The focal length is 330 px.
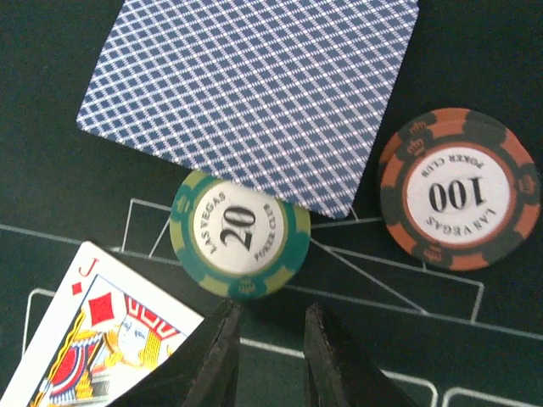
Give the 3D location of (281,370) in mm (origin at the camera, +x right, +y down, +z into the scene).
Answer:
(3, 53, 104)

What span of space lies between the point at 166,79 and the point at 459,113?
0.082 meters

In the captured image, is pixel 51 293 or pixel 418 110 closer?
pixel 418 110

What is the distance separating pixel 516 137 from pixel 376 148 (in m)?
0.037

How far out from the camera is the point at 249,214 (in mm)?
90

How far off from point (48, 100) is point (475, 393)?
0.166 metres

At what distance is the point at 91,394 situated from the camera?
0.378ft

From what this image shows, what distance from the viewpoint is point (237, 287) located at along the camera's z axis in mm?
92

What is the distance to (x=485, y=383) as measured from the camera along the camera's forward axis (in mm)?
94

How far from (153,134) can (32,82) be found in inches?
2.36

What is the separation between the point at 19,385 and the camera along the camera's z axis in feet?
0.394

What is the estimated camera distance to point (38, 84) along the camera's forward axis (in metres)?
0.116

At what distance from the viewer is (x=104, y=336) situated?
11.4 centimetres

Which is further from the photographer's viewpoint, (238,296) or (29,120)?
(29,120)

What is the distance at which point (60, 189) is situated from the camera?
0.379ft

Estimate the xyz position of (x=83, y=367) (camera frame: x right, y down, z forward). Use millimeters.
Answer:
(-66, 58, 115)

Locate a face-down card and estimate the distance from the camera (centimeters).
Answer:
(255, 94), 9.1 centimeters
